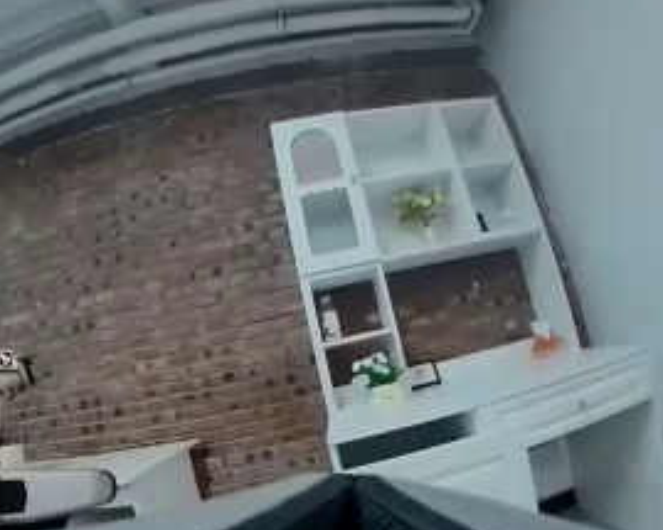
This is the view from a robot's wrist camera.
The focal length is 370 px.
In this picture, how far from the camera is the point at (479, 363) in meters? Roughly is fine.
About 1.5 m from the camera.
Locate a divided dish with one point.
I can't see the divided dish here.
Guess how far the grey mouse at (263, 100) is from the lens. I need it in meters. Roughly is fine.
I don't see any grey mouse in this image.
